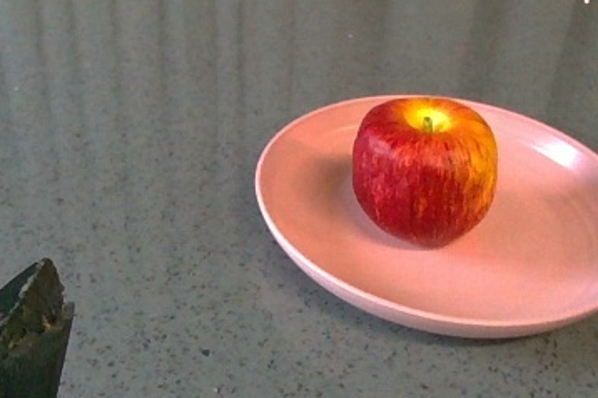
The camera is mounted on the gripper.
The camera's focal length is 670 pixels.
fingertip approach offset of the plate at pixel (555, 253) (millimeters) ... 177
required lateral move for the plate at pixel (555, 253) ... right
